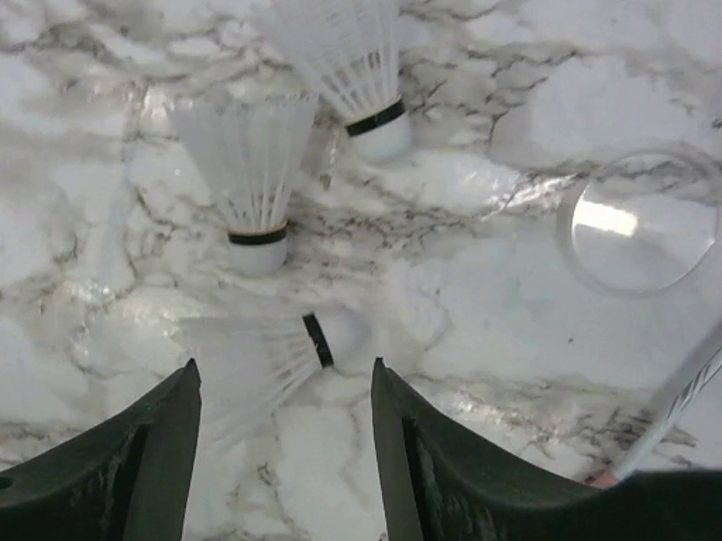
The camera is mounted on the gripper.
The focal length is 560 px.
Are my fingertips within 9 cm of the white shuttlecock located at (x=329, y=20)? no
